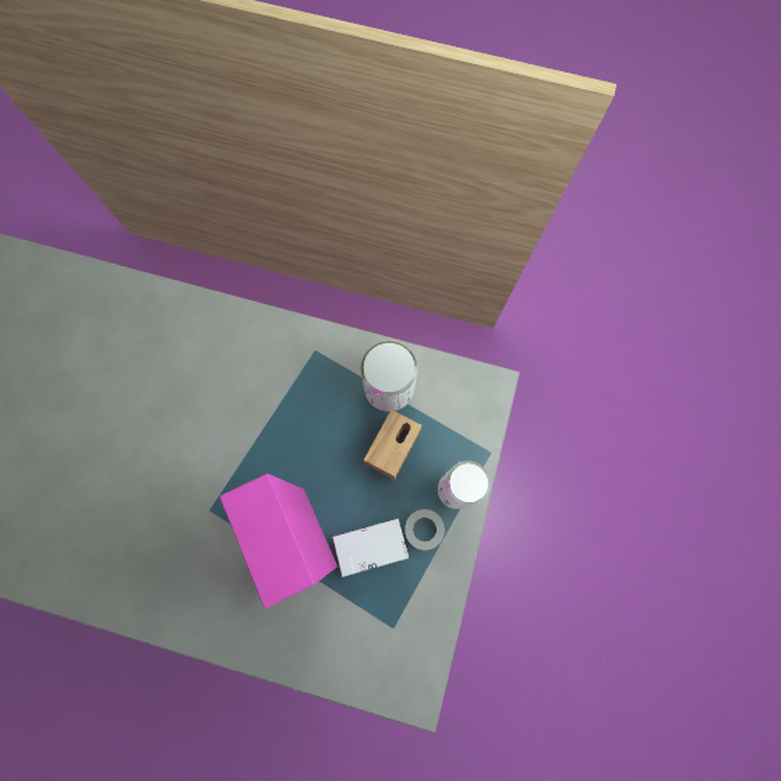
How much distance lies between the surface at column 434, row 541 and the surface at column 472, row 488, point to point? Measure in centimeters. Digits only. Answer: 13.7
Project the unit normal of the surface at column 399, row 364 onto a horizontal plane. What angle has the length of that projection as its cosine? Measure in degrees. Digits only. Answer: 90
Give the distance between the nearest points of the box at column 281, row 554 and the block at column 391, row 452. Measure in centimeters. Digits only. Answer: 9.4
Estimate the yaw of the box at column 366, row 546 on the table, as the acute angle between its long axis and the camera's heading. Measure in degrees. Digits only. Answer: 75
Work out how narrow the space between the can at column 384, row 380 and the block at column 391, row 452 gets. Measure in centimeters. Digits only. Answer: 0.7
